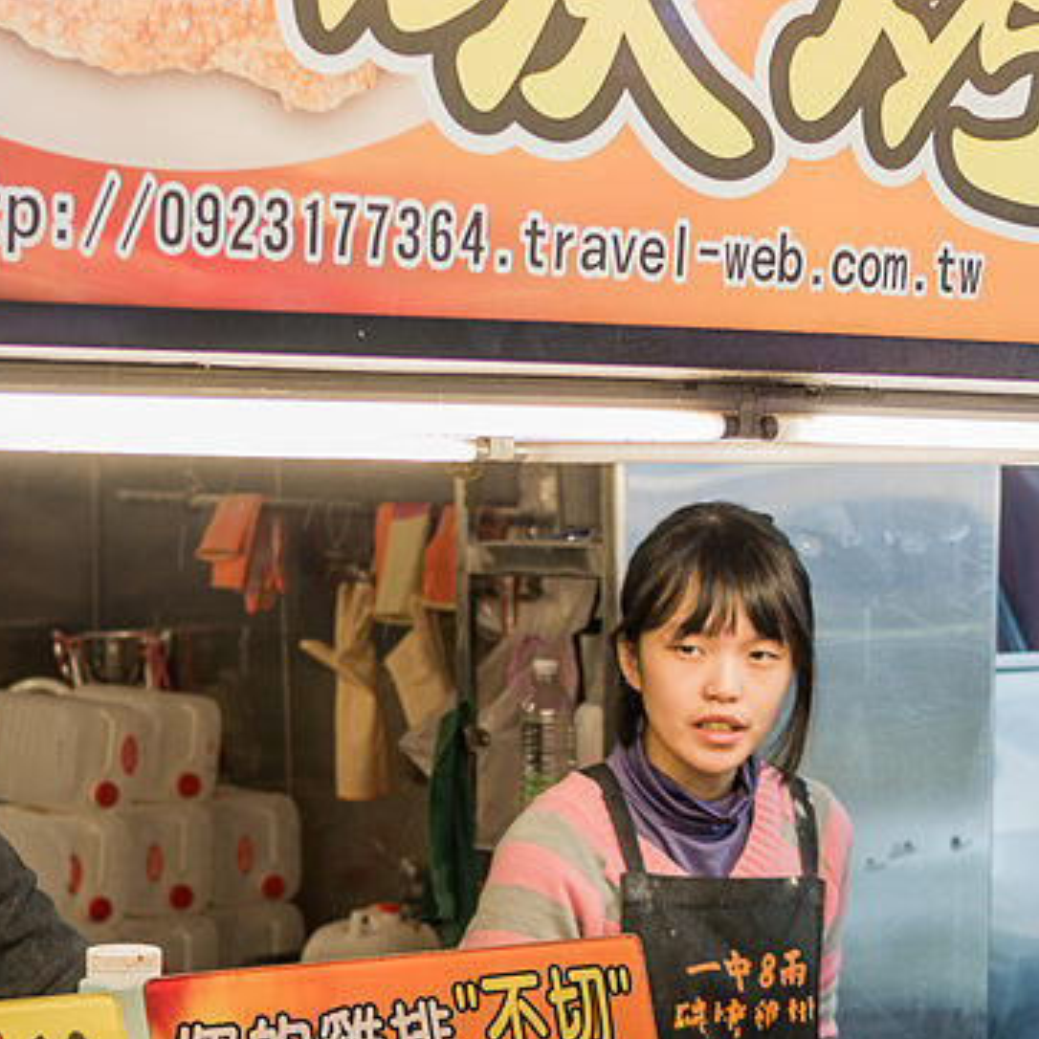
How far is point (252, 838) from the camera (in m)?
7.38
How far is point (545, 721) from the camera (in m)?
5.66
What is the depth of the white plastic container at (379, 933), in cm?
645.7
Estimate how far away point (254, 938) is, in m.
7.38
